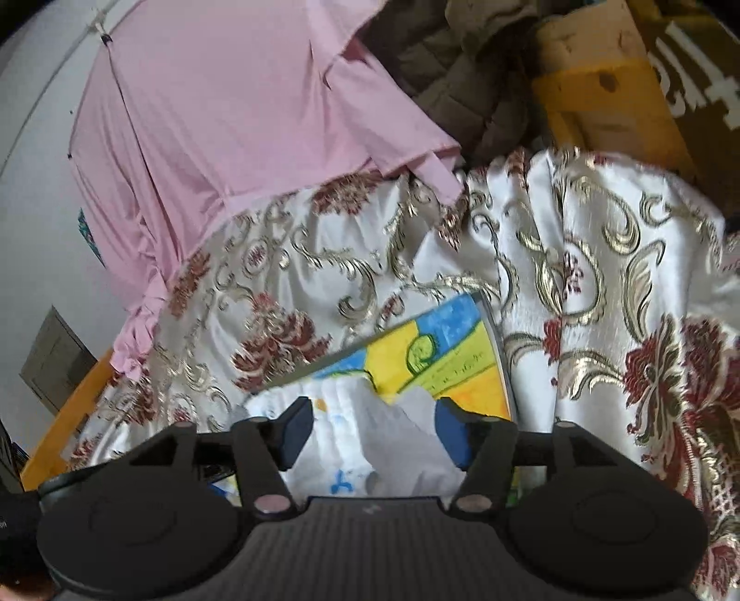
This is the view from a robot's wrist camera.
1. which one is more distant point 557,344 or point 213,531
My answer is point 557,344.
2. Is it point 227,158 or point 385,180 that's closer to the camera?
The closer one is point 385,180.
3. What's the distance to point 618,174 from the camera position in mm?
212 mm from the camera.
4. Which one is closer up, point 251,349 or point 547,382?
Point 547,382, I think.
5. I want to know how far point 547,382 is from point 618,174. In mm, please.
I'd say 185 mm.
